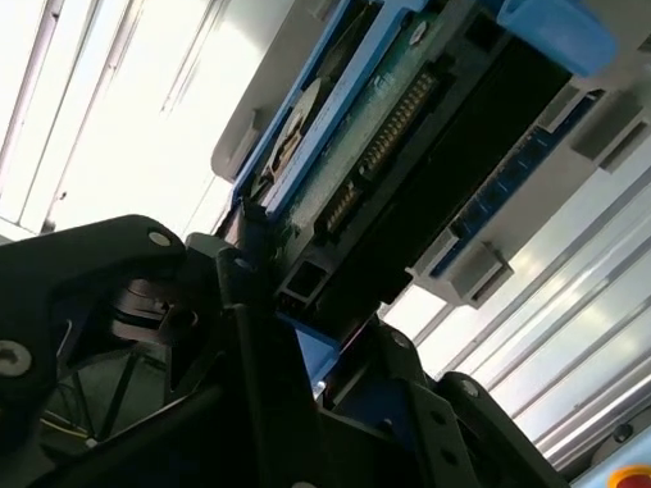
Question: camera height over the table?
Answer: About 317 mm

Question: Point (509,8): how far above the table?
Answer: About 221 mm

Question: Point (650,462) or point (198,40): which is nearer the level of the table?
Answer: Point (198,40)

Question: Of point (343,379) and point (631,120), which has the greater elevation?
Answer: Point (343,379)

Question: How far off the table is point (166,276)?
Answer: About 227 mm

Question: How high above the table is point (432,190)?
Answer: About 220 mm

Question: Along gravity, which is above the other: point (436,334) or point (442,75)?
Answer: Point (442,75)

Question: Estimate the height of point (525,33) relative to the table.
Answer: About 222 mm

